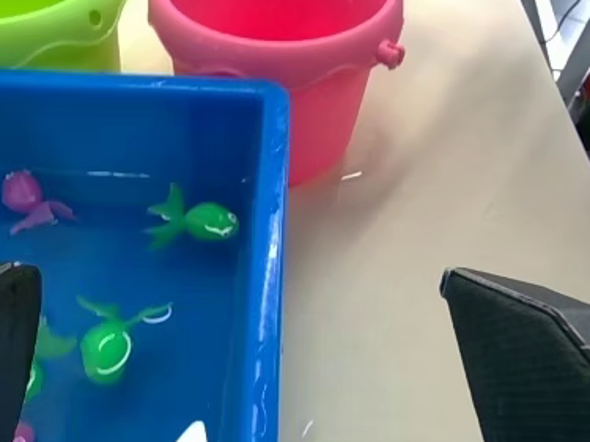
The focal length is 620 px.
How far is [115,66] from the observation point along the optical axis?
29.0cm

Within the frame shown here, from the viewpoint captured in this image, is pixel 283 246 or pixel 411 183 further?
pixel 411 183

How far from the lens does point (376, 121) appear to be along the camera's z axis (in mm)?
355

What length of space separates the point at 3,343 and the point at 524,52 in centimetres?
39.4

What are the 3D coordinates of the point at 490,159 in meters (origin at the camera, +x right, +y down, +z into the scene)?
(0.102, -0.032, 0.343)

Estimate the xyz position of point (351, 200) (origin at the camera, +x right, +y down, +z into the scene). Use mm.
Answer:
(27, -10, 313)

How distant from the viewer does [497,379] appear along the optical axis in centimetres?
8.8

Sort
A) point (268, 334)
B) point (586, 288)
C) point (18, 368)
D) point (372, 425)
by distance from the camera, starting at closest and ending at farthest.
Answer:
point (18, 368) < point (268, 334) < point (372, 425) < point (586, 288)

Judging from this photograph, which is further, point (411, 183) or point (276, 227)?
point (411, 183)

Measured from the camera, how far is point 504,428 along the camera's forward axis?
0.09 meters

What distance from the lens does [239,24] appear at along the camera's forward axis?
0.33 m

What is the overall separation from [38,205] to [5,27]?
76mm

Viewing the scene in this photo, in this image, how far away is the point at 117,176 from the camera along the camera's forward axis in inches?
10.32

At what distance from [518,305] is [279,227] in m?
0.12

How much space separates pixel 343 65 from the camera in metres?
0.25

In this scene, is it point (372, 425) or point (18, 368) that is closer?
point (18, 368)

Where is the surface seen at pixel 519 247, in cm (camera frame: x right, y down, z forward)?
(10.5, 1.3, 30.4)

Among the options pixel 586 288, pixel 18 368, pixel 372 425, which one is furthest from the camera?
pixel 586 288

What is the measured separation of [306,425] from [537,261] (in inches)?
5.53

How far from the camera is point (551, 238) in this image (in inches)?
12.18

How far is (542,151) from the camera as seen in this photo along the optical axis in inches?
13.78

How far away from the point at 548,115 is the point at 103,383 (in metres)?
0.29

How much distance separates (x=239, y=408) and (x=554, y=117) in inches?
11.17
